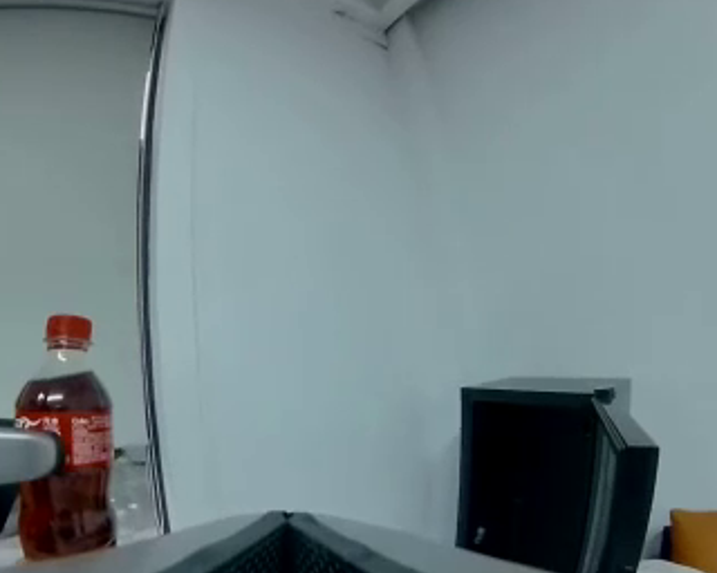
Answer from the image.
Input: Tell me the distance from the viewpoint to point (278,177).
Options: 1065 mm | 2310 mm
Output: 1065 mm
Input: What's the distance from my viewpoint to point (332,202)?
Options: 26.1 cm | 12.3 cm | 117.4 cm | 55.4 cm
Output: 117.4 cm
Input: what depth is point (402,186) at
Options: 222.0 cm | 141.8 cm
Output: 141.8 cm
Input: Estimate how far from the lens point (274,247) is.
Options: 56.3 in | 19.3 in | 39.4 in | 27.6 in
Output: 39.4 in
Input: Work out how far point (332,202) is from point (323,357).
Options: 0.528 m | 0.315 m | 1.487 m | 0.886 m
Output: 0.528 m
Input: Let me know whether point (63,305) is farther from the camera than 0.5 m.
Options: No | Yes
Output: Yes
